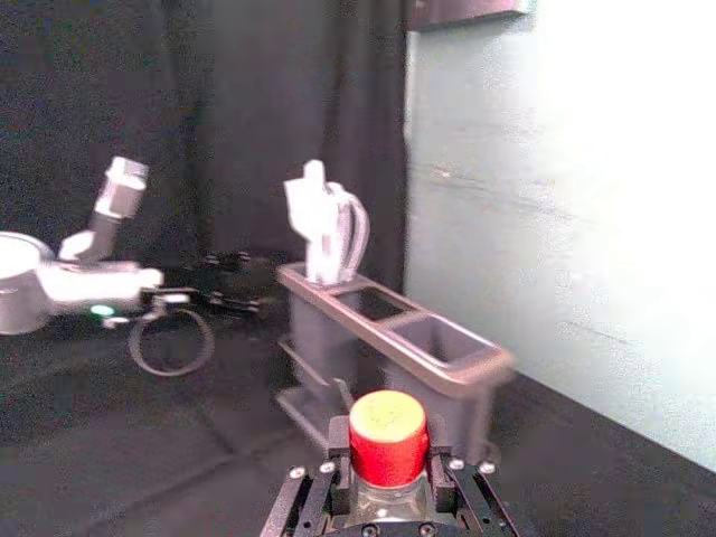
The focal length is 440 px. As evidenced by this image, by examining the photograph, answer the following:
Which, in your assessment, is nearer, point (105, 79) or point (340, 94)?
point (105, 79)

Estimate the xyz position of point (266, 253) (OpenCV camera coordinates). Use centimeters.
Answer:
(-20.7, -3.7, 101.2)

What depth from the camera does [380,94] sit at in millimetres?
978

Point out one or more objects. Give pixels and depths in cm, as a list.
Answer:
- red cap (388, 439): 14.0 cm

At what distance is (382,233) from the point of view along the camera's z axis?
1.082 metres

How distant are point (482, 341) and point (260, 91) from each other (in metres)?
0.771

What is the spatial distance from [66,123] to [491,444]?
81.4cm

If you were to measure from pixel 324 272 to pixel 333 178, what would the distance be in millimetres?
653

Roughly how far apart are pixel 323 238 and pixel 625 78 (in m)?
0.568

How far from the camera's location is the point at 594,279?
2.512 feet

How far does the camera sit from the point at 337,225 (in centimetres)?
40.3

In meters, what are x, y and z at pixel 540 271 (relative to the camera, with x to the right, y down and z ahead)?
(0.353, 0.004, 0.845)

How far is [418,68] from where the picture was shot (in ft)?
3.193

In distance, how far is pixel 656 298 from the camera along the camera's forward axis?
69.6cm

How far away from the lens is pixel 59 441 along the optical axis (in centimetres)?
42.6

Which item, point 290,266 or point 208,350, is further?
point 208,350

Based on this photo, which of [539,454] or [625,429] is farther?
[625,429]

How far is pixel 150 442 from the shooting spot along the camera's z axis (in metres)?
0.430
